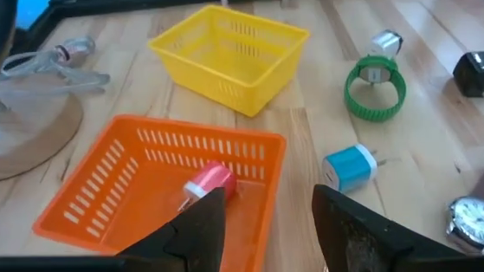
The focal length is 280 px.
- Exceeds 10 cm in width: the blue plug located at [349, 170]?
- no
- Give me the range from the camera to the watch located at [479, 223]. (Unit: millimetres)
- 203 mm
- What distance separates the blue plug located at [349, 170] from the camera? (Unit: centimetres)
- 22.7 cm
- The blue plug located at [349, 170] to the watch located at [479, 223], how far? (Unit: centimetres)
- 9.8 cm
